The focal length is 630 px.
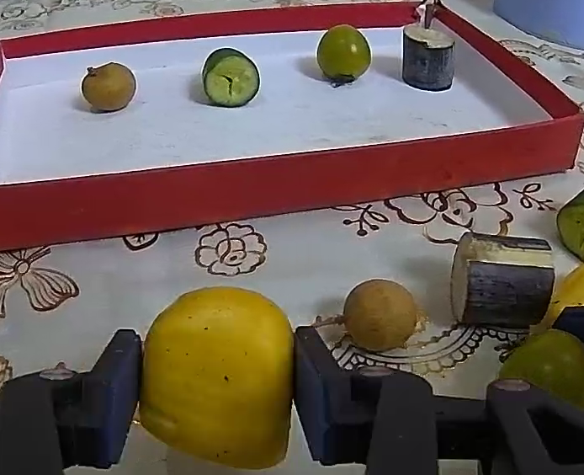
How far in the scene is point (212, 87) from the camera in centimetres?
35.4

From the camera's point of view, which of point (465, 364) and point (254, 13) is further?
point (254, 13)

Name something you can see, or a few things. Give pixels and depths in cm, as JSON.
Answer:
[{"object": "yellow chunk", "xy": [217, 375], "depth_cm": 13.3}, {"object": "red tray", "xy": [272, 194], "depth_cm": 27.5}]

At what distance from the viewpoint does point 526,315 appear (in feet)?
0.743

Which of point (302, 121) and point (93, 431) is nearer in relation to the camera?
point (93, 431)

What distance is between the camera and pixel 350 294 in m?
0.229

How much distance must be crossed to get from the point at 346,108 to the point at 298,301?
16.4 cm

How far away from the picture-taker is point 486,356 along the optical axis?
0.228 meters

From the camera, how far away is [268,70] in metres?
0.409

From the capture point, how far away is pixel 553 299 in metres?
0.237

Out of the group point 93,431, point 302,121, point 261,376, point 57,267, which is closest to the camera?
point 93,431

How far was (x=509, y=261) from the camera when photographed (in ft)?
0.736

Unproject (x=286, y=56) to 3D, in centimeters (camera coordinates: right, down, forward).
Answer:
(-0.2, -12.5, 42.6)

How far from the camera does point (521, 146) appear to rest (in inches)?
11.98

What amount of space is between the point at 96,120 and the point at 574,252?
0.267m

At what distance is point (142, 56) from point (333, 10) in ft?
0.459

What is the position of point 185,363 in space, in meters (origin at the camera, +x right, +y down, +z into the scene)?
(-0.023, 0.027, 0.134)
